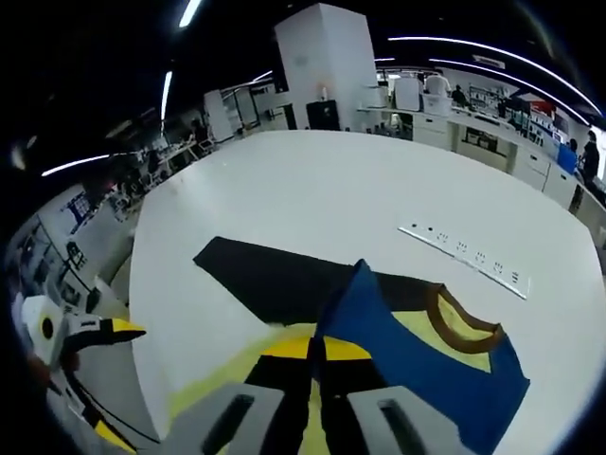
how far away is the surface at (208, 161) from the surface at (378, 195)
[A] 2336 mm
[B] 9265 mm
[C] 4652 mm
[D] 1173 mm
[D]
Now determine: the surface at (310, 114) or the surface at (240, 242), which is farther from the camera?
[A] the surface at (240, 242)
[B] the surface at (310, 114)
[B]
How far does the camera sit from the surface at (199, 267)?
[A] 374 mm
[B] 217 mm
[A]
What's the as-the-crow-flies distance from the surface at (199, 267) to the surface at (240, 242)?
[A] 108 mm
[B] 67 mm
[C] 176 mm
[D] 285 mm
[A]
